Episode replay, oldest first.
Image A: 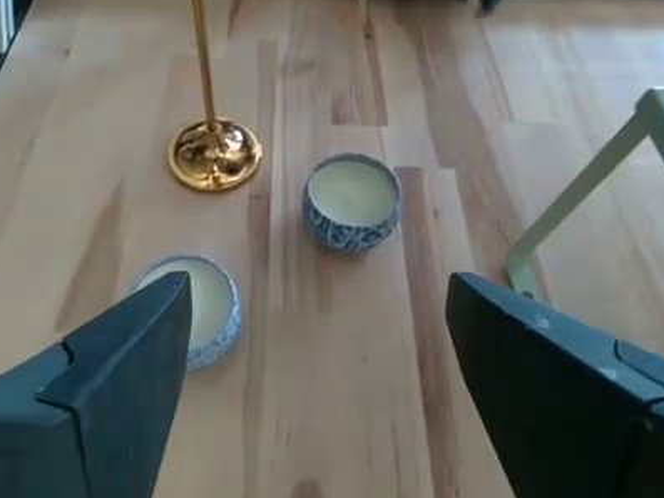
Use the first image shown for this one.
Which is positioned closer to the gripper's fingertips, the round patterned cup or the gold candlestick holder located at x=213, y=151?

The round patterned cup

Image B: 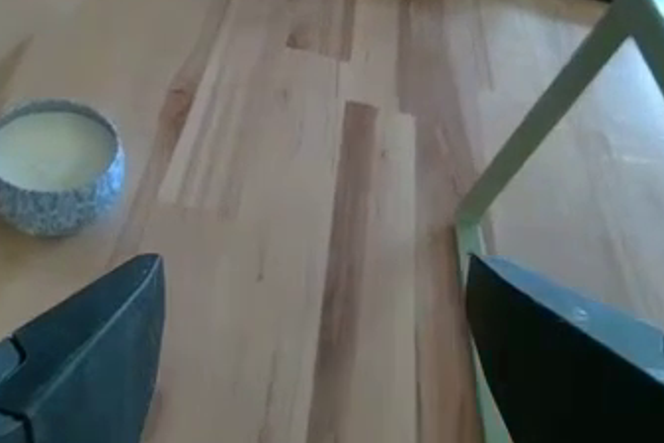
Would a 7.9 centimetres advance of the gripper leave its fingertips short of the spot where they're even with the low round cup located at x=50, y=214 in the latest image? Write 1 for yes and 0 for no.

1

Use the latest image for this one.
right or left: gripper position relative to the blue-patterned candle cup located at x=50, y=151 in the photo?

Right

